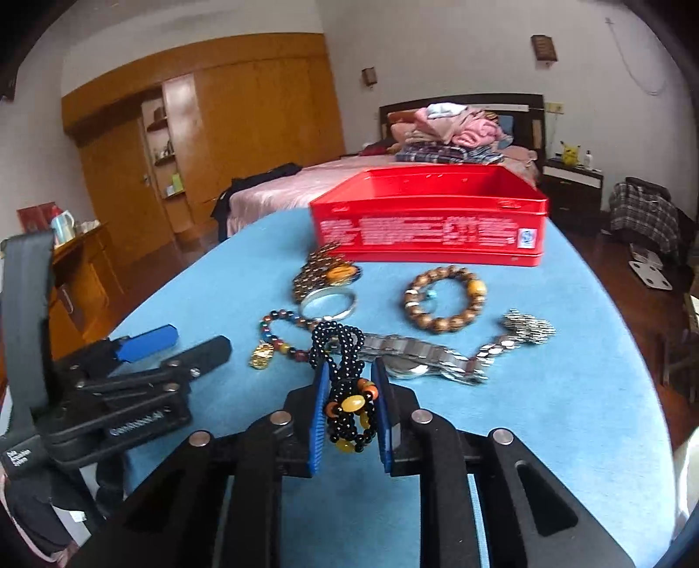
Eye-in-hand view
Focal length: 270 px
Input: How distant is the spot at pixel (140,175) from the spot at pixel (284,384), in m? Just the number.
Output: 3.75
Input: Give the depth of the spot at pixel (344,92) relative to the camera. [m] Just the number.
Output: 2.94
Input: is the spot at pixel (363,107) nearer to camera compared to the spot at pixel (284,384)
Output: no
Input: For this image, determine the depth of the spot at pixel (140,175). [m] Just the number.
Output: 2.35
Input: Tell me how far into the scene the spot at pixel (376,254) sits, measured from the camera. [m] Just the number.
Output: 0.27
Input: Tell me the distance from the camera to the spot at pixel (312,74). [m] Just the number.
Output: 2.73
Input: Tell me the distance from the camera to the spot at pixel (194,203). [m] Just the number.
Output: 2.62
